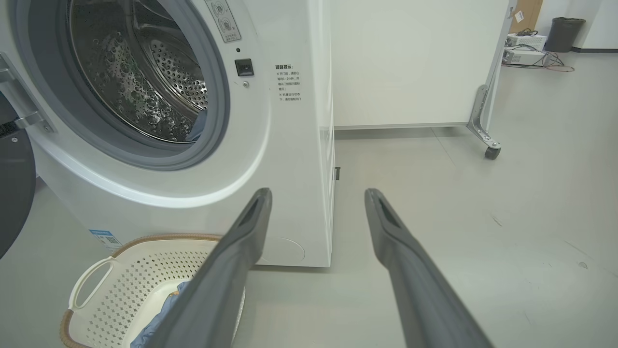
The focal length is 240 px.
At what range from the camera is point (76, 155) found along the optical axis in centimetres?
42.8

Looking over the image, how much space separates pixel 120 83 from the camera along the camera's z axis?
0.47 m

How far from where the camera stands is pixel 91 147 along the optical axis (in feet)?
1.36

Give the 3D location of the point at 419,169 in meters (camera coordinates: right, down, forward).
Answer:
(0.425, -0.088, 0.890)

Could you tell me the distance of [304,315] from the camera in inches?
19.90

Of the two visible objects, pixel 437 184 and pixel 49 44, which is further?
pixel 437 184

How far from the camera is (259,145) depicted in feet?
1.20

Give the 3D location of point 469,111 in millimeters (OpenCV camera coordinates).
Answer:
(669, -334, 956)

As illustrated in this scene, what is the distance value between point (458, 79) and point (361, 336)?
0.96m

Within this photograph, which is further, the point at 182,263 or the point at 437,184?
the point at 437,184

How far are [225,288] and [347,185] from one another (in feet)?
2.67

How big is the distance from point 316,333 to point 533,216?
687 mm

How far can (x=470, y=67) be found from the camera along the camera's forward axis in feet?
2.81

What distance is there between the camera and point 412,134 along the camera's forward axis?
1124mm

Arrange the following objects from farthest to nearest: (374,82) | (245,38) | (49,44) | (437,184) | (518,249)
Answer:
(374,82) → (437,184) → (518,249) → (49,44) → (245,38)

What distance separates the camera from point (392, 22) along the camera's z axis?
796 millimetres

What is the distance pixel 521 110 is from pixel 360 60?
3.317ft

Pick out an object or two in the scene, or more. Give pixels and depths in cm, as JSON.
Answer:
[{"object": "white panel", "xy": [415, 62], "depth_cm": 86.5}]
